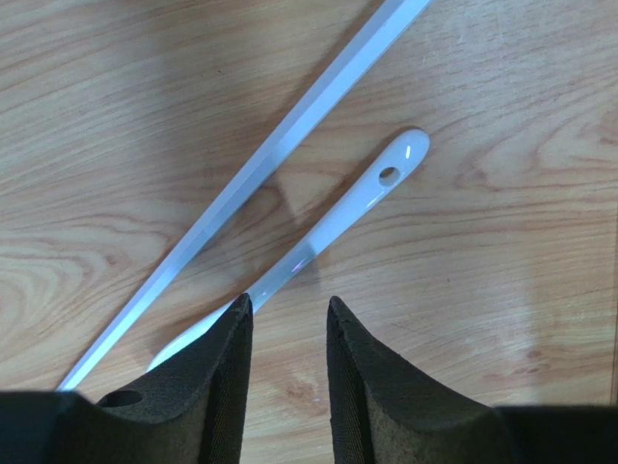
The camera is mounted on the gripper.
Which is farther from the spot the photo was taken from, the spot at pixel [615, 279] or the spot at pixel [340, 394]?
the spot at pixel [615, 279]

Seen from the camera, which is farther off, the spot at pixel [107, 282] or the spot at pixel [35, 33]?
the spot at pixel [107, 282]

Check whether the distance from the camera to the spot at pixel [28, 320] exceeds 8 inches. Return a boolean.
false

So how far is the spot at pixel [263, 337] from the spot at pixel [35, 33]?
4.5 inches

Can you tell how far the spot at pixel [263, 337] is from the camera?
6.8 inches

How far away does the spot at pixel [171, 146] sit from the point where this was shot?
4.9 inches

